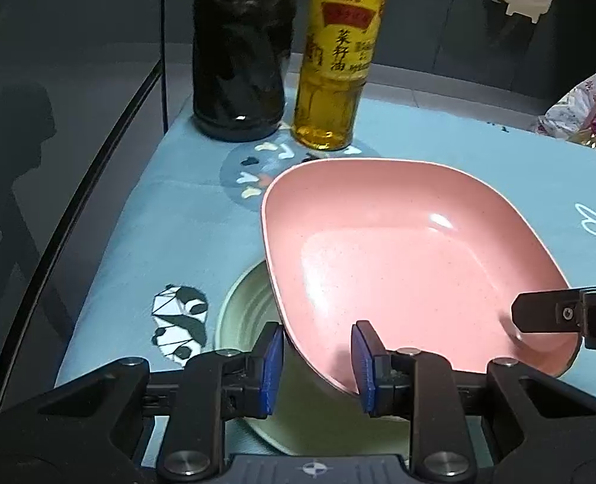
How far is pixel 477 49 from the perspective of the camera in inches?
55.17

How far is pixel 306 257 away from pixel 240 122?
187mm

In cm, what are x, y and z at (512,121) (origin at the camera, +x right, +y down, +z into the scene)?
(82.1, -46.2, 152.4)

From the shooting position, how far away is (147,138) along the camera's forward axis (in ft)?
2.12

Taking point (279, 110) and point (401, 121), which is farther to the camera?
point (401, 121)

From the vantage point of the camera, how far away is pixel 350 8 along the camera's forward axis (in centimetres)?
27.7

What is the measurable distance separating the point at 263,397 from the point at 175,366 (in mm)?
133

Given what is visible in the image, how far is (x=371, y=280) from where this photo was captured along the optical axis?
0.20 metres

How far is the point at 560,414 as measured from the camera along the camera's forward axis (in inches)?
2.91

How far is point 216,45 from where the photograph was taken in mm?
303

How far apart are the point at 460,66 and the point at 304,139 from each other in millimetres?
1365

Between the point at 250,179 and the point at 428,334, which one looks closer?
the point at 428,334

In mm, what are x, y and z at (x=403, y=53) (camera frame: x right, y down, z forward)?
(370, -668, 1448)

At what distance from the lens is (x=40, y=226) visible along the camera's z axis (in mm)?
359

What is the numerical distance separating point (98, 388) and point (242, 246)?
20.0 centimetres

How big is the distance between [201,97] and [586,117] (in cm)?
125.6

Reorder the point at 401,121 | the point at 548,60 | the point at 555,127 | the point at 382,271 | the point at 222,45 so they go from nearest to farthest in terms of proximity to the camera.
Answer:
1. the point at 382,271
2. the point at 222,45
3. the point at 401,121
4. the point at 555,127
5. the point at 548,60

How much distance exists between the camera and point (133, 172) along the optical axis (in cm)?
59.4

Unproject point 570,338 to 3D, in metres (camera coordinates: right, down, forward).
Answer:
(0.117, 0.043, 0.164)

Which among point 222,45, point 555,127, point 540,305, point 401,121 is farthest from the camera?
point 555,127

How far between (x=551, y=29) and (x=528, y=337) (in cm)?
160.1

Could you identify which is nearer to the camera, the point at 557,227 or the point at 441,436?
the point at 441,436

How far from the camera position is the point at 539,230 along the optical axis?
1.090ft
